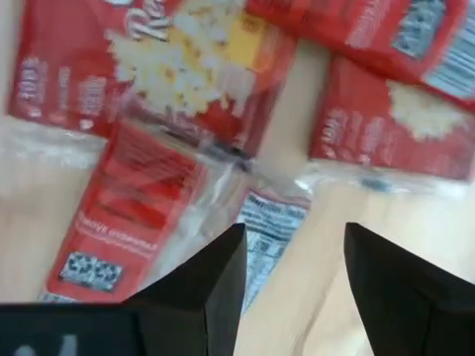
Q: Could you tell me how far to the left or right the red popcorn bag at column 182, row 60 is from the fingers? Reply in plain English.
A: Measured sideways from the fingers, the position of the red popcorn bag at column 182, row 60 is 4.6 cm left.
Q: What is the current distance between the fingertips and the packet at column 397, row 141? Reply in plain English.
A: The packet at column 397, row 141 is located 8.6 cm from the end effector's fingertips.
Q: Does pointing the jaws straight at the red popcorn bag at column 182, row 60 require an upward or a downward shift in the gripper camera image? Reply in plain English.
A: Judging by the wrist camera, the tool tip reaches alignment with the red popcorn bag at column 182, row 60 by moving up.
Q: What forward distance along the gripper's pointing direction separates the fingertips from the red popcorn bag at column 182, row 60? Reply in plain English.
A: The red popcorn bag at column 182, row 60 lies ahead of the gripper tips, along the gripper axis, by 4.4 cm.
